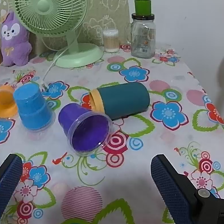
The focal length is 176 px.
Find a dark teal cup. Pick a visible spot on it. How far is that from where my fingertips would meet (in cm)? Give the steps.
Where the fingertips would meet: at (87, 156), depth ≈ 12.9 cm
Dark teal cup: at (120, 100), depth ≈ 31.3 cm
Forward = object depth - fingertip depth = 31.3 - 12.9 = 18.4 cm
Right of the fingertips ≈ 6.2 cm
Down from the fingertips ≈ -5.1 cm
Distance = sqrt(forward^2 + right^2 + down^2) = sqrt(18.4^2 + 6.2^2 + (-5.1)^2) = 20.1 cm
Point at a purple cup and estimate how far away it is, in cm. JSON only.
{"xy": [85, 129], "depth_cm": 32.1}
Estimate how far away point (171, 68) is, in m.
0.47
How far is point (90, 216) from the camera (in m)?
0.21
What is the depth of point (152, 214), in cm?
19.2
